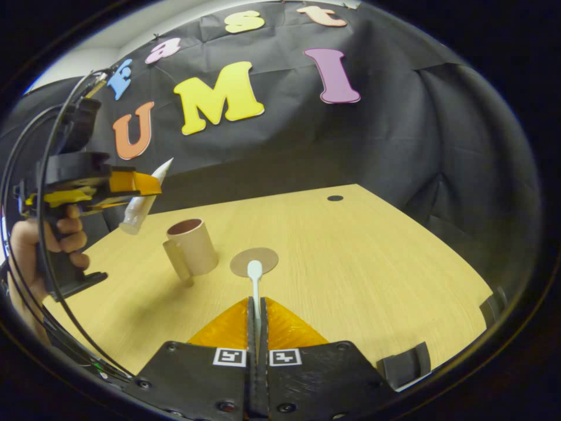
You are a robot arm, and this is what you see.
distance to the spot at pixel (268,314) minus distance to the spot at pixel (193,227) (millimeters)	-207
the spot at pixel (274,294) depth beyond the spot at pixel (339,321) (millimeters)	64
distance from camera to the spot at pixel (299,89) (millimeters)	537
